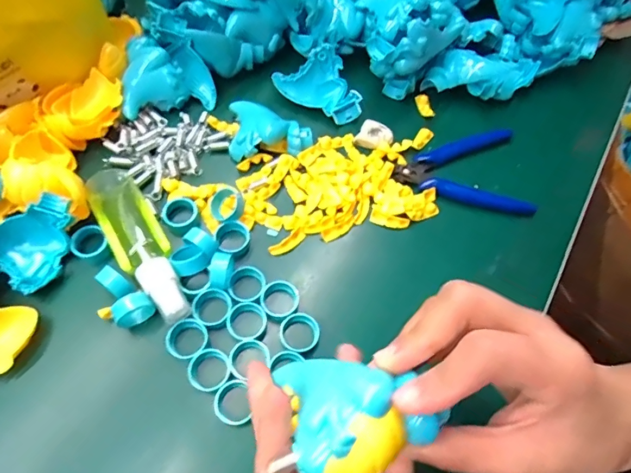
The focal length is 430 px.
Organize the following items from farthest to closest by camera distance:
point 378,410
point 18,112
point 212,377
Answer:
point 18,112
point 212,377
point 378,410

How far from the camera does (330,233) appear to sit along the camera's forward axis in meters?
0.324

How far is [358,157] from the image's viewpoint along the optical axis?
357 mm

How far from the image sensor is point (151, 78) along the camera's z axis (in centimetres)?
35.2

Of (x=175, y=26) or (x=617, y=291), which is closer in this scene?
(x=175, y=26)

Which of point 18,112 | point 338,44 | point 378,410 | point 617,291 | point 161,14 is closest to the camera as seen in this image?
point 378,410

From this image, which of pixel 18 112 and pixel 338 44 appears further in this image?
pixel 338 44

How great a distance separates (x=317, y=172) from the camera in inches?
13.44

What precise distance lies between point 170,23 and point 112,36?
6.7 centimetres

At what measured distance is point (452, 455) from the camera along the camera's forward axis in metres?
0.189

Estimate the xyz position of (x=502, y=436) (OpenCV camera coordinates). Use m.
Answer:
(0.082, 0.088, 0.188)

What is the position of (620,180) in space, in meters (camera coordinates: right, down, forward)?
(0.294, -0.054, 0.412)

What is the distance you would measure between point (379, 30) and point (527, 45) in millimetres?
156

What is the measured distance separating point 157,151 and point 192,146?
0.028 meters

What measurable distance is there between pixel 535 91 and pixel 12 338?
46.8cm

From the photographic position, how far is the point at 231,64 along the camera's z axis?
1.231 ft

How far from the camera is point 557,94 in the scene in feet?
1.363

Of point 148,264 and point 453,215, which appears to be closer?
point 148,264

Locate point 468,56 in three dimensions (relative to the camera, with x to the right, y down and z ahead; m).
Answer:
(0.136, -0.159, 0.379)

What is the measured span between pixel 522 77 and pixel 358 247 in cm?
22.9

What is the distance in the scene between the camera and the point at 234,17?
0.366 m

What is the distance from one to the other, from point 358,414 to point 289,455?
3.3 cm

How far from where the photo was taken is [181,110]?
1.224 feet
